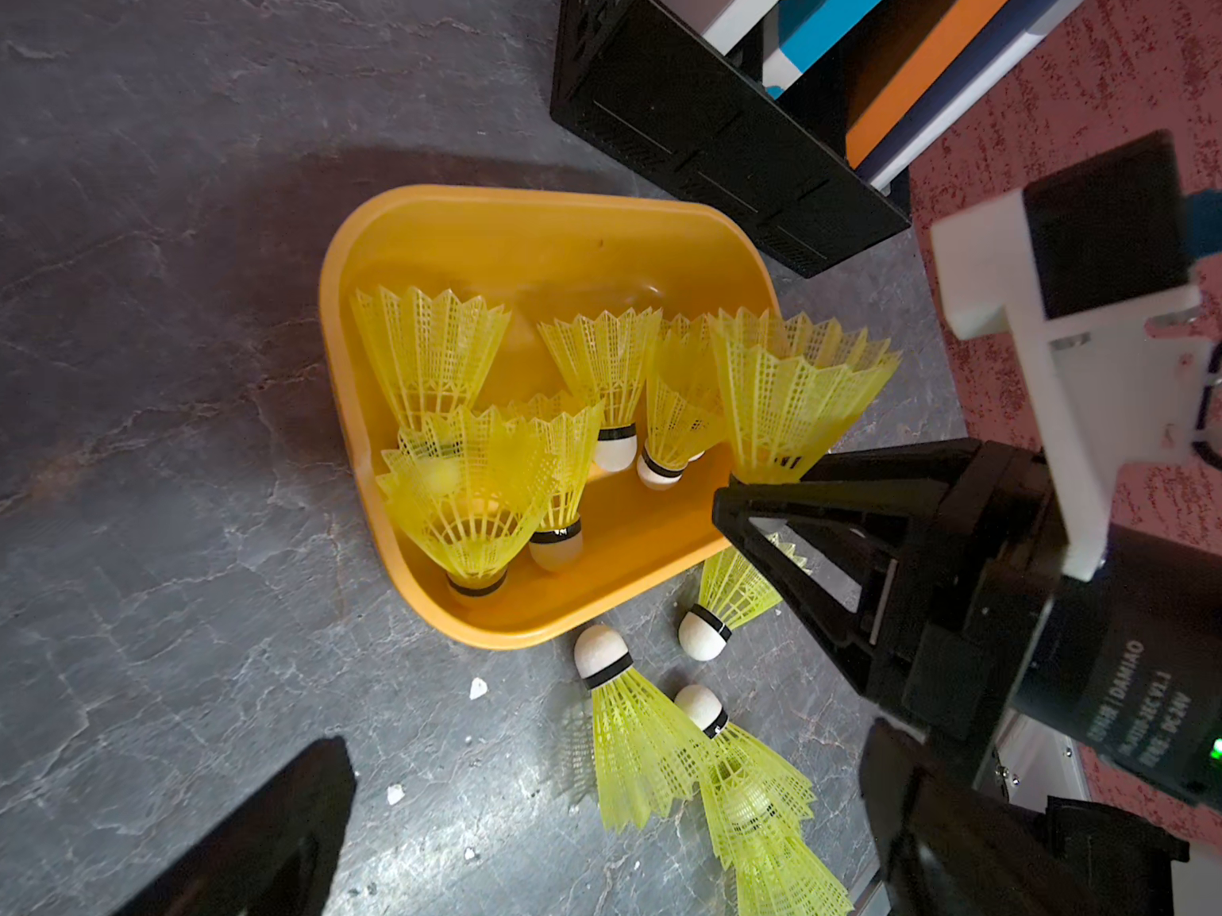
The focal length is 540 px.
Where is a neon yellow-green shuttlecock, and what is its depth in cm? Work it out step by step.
Location: (803, 373)
Endpoints: (722, 403), (889, 377)
Size in pixels = sqrt((889 - 722)^2 + (403 - 377)^2) = 169 px
True size: about 5.4 cm
Depth = focal length * true size / size in pixels = 540 * 5.4 / 169 = 17.3 cm
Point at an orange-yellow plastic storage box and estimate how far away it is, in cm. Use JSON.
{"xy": [554, 254], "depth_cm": 27.2}
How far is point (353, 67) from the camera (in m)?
0.258
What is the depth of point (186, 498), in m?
0.197
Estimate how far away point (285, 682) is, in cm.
20.5
